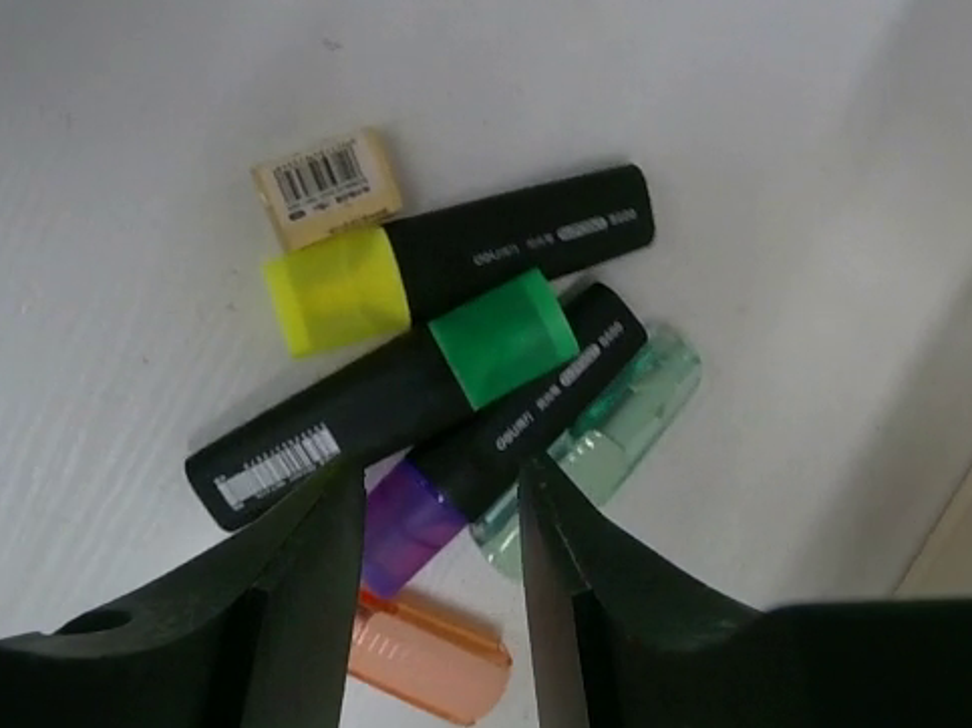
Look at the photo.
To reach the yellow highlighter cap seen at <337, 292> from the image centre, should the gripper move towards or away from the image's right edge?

Away from.

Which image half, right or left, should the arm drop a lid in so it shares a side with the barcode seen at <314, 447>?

Left.

